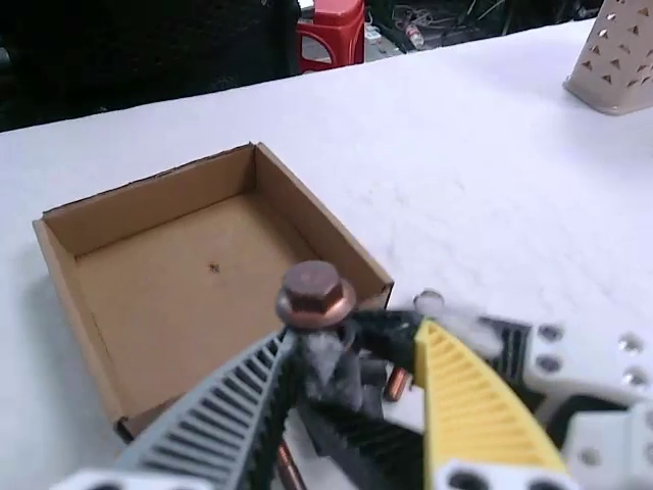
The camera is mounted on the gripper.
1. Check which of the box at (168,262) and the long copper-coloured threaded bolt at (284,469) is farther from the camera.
box
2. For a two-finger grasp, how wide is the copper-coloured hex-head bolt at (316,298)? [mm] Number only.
19
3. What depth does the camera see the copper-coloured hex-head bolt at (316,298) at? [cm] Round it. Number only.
12
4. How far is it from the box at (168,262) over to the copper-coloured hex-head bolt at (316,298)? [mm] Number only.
222
